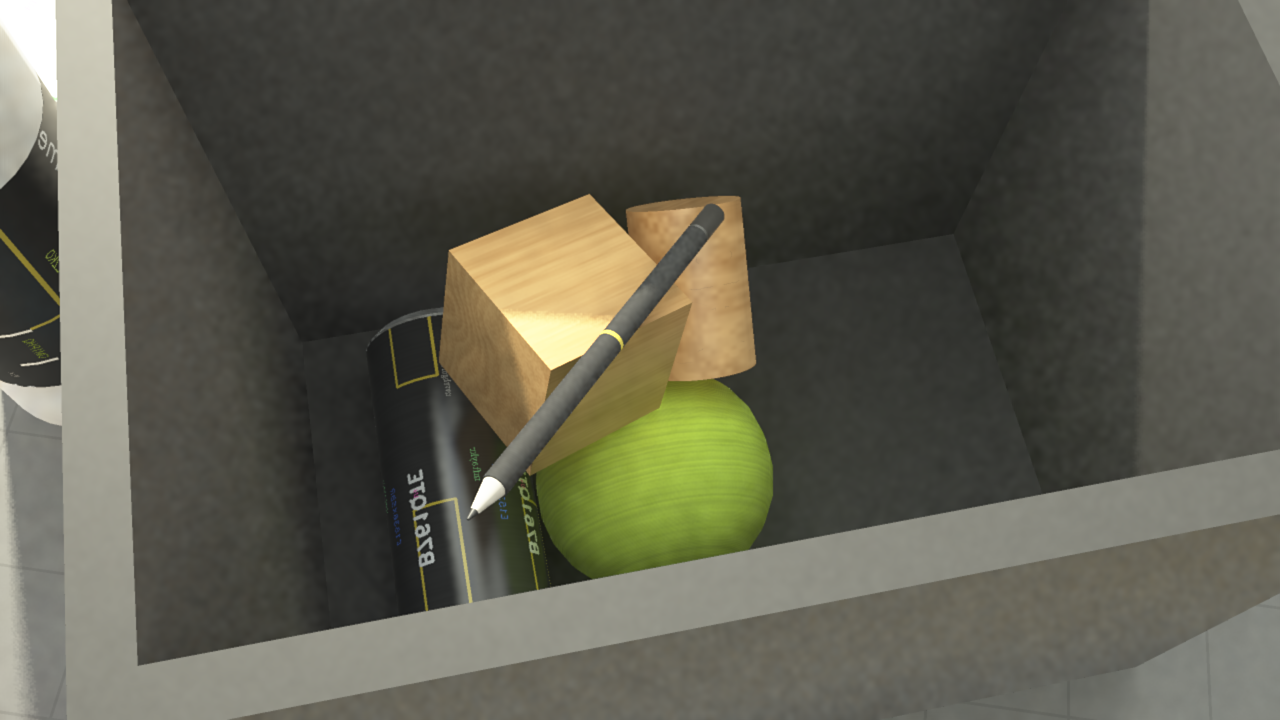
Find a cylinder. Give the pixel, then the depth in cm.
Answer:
(706,283), 40.4 cm

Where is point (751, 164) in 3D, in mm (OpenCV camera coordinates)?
(40, -70, 457)

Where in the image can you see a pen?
[594, 362]

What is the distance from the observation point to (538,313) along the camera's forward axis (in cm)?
36.4

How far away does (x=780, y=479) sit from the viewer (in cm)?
49.3

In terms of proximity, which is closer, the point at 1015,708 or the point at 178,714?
the point at 178,714

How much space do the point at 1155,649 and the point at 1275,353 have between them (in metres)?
0.144

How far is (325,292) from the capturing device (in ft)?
1.574

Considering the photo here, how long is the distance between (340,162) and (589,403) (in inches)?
4.46

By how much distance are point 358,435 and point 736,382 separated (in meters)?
0.150

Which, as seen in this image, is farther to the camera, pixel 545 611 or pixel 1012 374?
pixel 1012 374

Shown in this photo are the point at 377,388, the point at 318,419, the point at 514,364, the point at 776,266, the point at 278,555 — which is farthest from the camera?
the point at 776,266

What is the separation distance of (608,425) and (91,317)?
16.9 cm

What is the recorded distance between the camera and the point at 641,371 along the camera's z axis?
389 millimetres

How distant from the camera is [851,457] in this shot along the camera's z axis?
1.632 feet

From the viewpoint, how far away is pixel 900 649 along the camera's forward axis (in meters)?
0.325

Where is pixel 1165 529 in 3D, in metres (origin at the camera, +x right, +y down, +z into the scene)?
(0.107, 0.035, 0.261)

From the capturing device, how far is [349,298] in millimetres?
487

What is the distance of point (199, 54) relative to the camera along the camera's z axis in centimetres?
34.9
